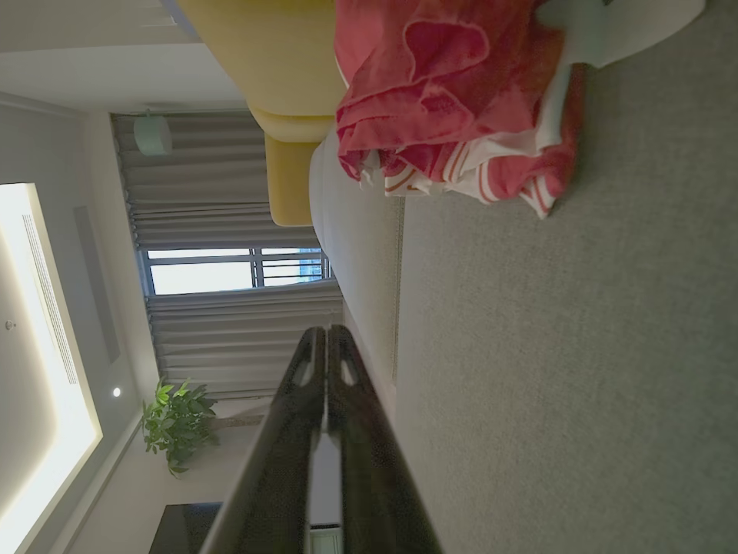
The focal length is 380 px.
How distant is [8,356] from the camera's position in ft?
7.206

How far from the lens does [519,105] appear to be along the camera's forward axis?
15.7 centimetres

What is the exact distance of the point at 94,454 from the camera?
289.9 centimetres

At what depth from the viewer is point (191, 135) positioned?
10.880 ft

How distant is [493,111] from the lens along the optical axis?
0.543ft

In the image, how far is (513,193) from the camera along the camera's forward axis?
0.587 ft

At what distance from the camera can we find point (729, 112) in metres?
0.109

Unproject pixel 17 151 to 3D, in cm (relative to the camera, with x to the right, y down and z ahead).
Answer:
(-239.6, -87.7, 233.3)

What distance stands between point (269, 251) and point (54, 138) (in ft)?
6.557

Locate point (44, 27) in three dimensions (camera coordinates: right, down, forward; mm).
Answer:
(-1302, -1019, 1407)

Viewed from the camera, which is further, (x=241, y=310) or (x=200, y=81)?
(x=241, y=310)

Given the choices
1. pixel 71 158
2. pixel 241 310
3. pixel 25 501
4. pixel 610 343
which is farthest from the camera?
pixel 241 310

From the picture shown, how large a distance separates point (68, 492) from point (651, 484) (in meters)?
3.716

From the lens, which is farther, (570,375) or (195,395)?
(195,395)

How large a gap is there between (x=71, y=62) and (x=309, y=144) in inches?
54.70

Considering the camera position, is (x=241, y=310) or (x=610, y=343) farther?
(x=241, y=310)

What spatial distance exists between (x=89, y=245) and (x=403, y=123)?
12.730 feet

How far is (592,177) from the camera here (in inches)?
6.03

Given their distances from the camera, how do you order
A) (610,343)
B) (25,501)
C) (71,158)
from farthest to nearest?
(71,158)
(25,501)
(610,343)

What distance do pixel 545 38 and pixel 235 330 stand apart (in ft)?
13.320

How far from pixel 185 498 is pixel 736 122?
354.0cm

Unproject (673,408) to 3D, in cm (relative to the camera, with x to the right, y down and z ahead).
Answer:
(9.4, 4.1, 12.2)

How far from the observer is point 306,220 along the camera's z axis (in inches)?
112.36
